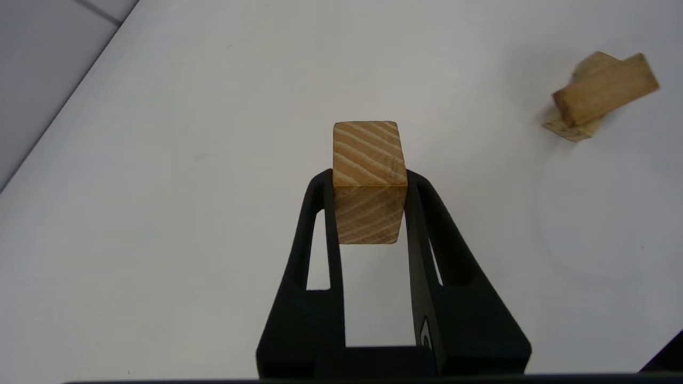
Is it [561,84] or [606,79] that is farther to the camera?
[561,84]

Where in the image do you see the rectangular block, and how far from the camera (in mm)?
[605,88], 243 mm

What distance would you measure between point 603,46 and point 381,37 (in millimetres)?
187

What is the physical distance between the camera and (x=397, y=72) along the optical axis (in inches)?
12.25

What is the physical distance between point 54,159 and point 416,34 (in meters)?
0.394

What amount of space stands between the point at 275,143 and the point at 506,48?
0.732 feet

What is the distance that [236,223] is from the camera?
335mm

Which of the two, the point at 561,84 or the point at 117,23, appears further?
the point at 117,23

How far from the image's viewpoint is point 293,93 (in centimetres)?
32.5

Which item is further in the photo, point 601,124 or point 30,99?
point 30,99

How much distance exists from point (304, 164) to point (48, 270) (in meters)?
0.305

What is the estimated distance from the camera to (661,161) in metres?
0.282

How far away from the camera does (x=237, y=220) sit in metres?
0.335

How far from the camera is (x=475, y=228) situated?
30.3 cm

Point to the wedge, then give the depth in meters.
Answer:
(366, 160), 0.123 meters

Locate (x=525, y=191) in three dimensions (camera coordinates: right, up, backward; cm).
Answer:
(15.5, 0.4, -29.6)

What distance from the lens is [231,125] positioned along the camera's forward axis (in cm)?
33.4

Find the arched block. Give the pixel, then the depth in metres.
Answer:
[571, 129], 0.268 metres

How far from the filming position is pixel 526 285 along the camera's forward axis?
29.7cm

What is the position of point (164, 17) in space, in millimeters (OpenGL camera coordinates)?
(-184, 181, -343)
